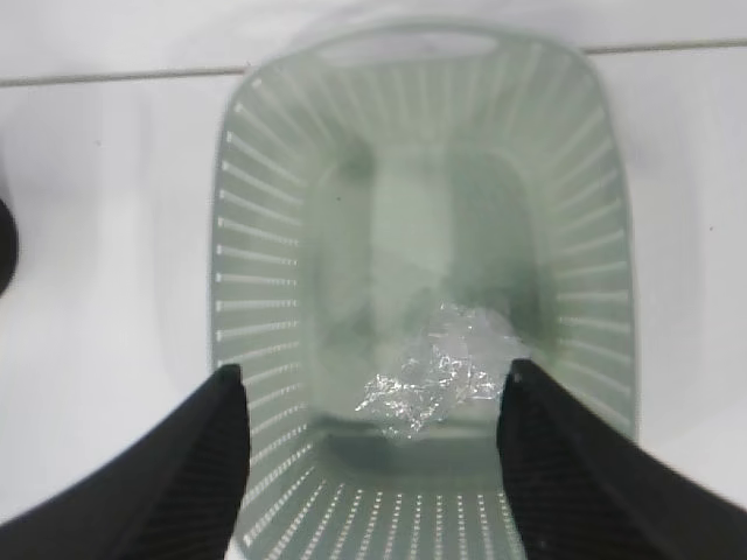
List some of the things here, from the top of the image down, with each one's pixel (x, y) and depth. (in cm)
1. green plastic basket: [369, 179], 31.0 cm
2. black round object: [8, 230], 33.9 cm
3. clear plastic wrapper: [461, 355], 26.0 cm

